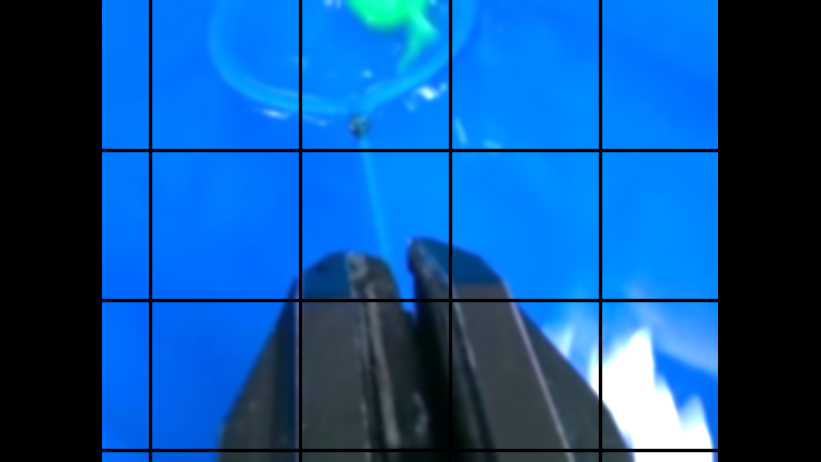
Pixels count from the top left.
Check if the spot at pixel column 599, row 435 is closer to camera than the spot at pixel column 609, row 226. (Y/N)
Y

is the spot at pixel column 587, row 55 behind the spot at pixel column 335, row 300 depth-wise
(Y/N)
Y

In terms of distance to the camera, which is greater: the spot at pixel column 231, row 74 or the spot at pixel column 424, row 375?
the spot at pixel column 231, row 74

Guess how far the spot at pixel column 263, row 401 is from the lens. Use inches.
2.5 in

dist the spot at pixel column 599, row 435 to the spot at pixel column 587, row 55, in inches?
4.6 in

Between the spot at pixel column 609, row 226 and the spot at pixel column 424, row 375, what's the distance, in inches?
3.5 in

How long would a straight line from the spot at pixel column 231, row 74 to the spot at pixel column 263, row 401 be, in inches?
4.4 in

